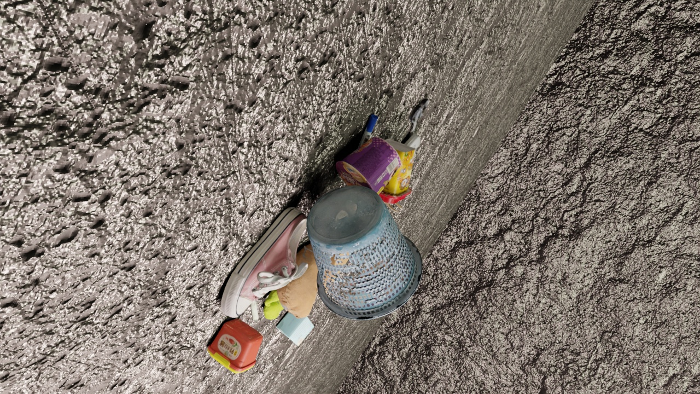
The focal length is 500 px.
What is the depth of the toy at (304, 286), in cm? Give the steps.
Opposite edges: (311, 245), (280, 302)
True size ≈ 15.3 cm
Size in the image = √((311 − 280)² + (302 − 245)²) = 65 px
Depth = focal length × true size ÷ size in the image = 500 × 15.3 ÷ 65 = 117.7 cm
